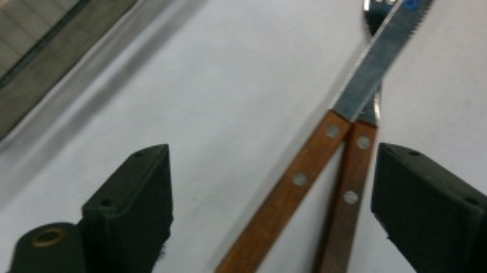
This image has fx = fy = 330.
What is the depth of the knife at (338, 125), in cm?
15.9
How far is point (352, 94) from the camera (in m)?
0.166
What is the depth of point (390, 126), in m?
0.171
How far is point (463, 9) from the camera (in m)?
0.176
